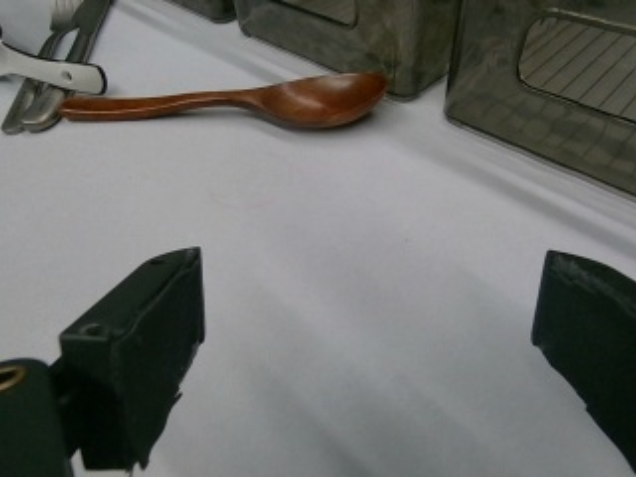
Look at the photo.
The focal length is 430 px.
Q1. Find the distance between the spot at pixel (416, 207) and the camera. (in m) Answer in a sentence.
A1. I'd estimate 0.180m.

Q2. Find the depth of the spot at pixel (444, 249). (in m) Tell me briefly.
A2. Depth: 0.164m.

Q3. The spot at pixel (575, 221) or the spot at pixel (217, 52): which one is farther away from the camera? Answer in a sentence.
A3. My answer is the spot at pixel (217, 52).

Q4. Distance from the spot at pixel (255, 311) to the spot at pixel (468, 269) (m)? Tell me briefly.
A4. Close to 0.079m.

